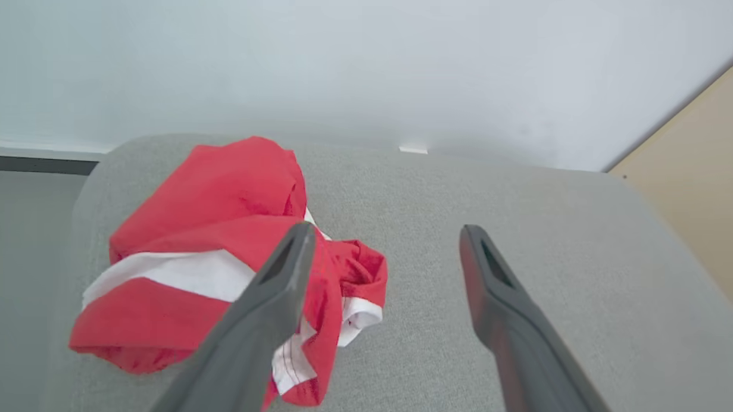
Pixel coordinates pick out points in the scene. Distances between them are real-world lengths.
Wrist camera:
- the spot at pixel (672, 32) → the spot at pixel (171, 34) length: 78.6 centimetres
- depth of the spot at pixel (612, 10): 54.2 centimetres
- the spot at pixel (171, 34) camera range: 48.6 centimetres
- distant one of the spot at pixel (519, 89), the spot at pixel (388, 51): the spot at pixel (519, 89)
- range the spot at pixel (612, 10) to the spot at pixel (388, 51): 35.7 centimetres
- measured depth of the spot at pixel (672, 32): 58.9 centimetres
